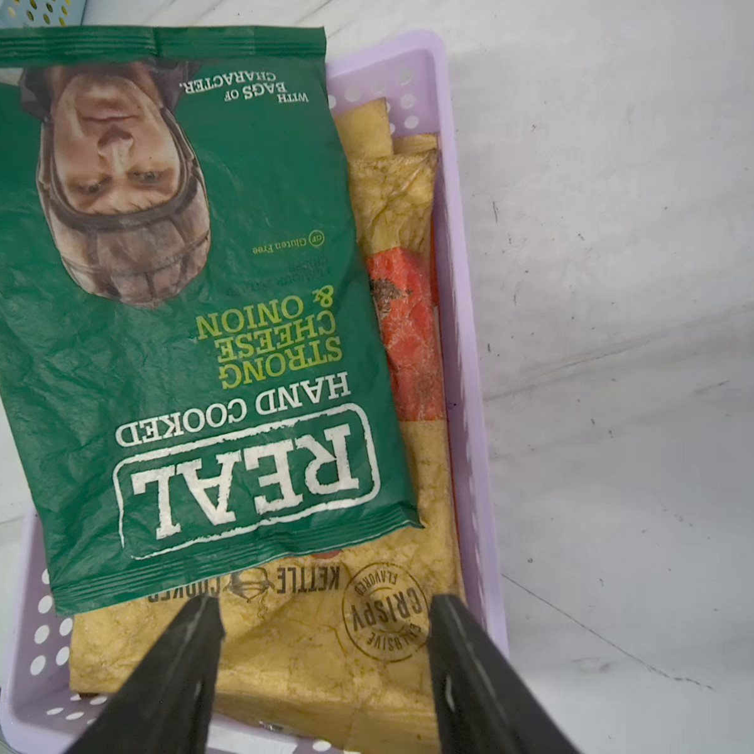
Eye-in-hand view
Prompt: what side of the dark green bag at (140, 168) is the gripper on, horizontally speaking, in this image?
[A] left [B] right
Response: B

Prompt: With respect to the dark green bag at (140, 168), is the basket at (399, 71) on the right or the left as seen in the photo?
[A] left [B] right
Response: B

